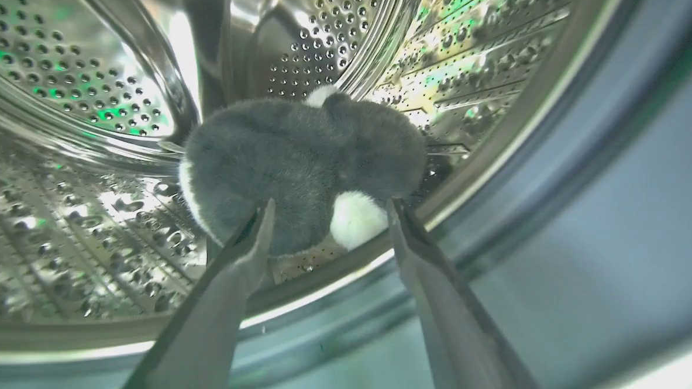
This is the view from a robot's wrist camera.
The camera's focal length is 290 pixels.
What's the depth to the spot at pixel [52, 373]? Report lengths in cm. Leave out the unit. 11.5
Point to the grey gasket, then give the depth in cm. [578, 179], 11.2 centimetres
Would the spot at pixel [574, 157] be more than 30 centimetres from the camera in this shot? No.
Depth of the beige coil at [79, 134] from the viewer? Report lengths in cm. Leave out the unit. No beige coil visible.
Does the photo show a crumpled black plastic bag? No.
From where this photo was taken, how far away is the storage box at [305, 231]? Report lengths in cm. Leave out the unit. Not in frame.
